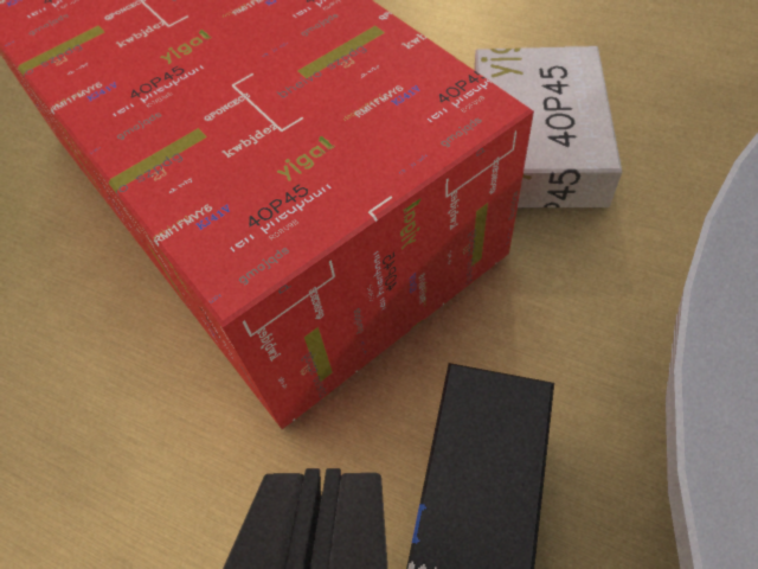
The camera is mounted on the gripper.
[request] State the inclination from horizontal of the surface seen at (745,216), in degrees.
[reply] 63
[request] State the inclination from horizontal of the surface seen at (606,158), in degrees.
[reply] 0
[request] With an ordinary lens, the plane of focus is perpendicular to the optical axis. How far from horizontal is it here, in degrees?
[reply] 33
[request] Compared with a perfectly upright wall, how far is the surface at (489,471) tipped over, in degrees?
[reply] 90
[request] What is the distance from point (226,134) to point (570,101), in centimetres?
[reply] 11.5
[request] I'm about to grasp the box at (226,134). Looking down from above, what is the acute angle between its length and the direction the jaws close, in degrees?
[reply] 51
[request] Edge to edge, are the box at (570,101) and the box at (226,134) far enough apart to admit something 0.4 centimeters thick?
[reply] yes
